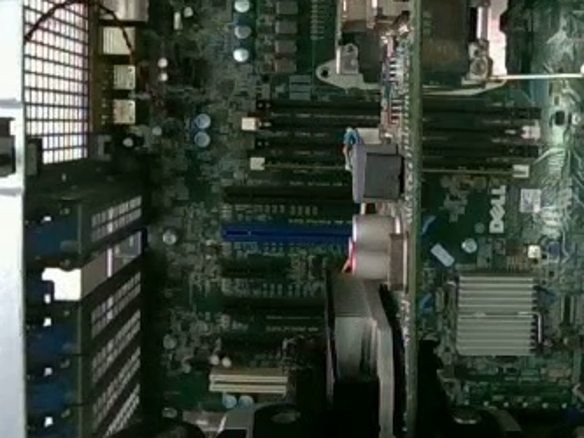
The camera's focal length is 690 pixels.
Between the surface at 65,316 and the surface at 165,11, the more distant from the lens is the surface at 165,11.
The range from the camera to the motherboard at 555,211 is 374 mm.
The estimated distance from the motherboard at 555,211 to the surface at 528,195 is 17 mm.
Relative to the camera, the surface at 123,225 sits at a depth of 341 mm.
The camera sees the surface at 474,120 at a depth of 367 mm.
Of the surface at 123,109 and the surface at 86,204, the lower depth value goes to the surface at 86,204.
